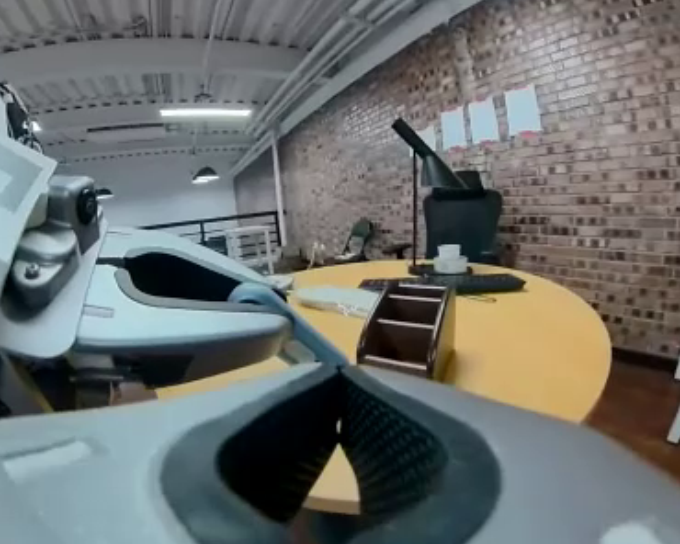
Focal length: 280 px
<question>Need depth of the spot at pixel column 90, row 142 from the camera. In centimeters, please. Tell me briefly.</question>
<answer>I'd estimate 380 centimetres.</answer>
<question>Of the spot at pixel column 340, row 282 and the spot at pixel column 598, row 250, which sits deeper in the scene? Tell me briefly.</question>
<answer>The farther one is the spot at pixel column 598, row 250.</answer>
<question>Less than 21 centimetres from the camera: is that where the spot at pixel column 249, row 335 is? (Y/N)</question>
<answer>Y</answer>
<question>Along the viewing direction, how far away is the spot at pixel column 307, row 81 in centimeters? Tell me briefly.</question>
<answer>292 centimetres or so.</answer>
